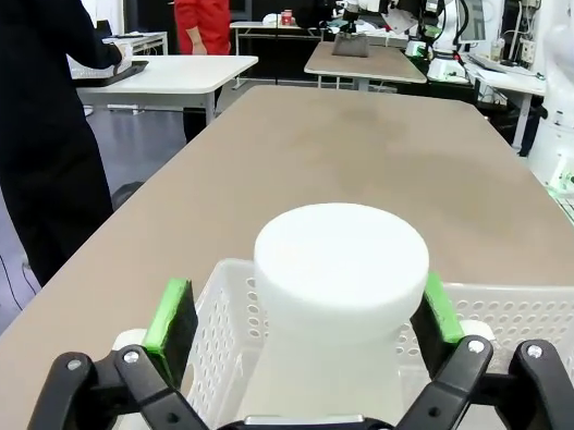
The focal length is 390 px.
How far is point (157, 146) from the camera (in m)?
3.07
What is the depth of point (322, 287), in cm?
9.5
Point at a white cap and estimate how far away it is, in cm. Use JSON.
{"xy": [341, 267], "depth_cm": 10.2}
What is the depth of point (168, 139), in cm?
320.1
